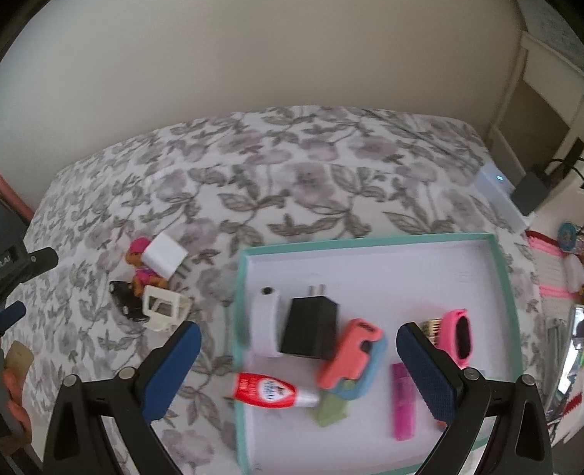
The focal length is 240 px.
Tell me the distance from the viewpoint to the white cube seen at <165, 256>. (Unit: centimeters) Just the number.
=> 23.3
How far back from the lens is the point at <307, 92> in centimeters? Just the number.
=> 40.4
Can you tell if the pink watch seen at <459, 338> is closer to the camera than the pink cap seen at <138, 245>? Return a boolean.
=> True
i need the depth for the red-capped glue bottle seen at <270, 390>
(Unit: centimeters) Just the number.
=> 15.6
Which is nearest the camera out of the black charger seen at <310, 331> and the point at <164, 187>?
=> black charger seen at <310, 331>
So is the point at <466, 310> further from the camera than 8 centimeters, would you say? Return a boolean.
=> True
How far away from the viewer does the point at <378, 331> sit in centimeters? Just the number.
=> 18.3
